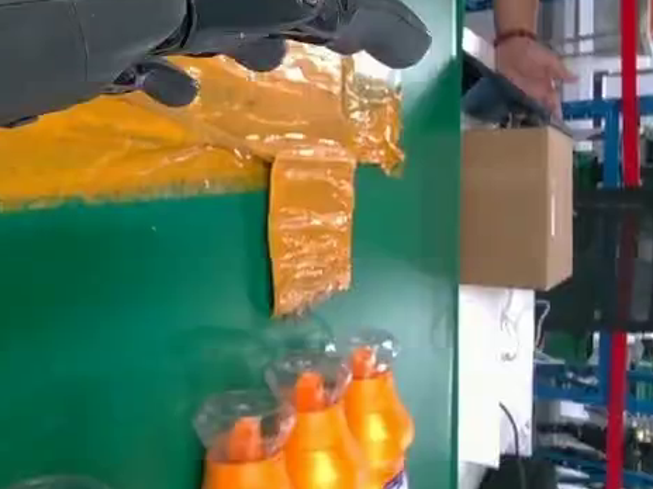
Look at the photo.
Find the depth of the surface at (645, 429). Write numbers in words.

Three hundred sixty-four centimetres.

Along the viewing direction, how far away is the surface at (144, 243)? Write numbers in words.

Thirty-three centimetres.

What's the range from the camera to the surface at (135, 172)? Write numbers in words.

Thirty-two centimetres.

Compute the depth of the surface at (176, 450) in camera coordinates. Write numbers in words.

Thirty-seven centimetres.

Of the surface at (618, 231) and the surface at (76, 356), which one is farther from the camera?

The surface at (618, 231).

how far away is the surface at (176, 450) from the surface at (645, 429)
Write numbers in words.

Three hundred eighty-eight centimetres.

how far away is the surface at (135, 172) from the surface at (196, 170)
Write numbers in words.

Five centimetres.

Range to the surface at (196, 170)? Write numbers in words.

Thirty-seven centimetres.

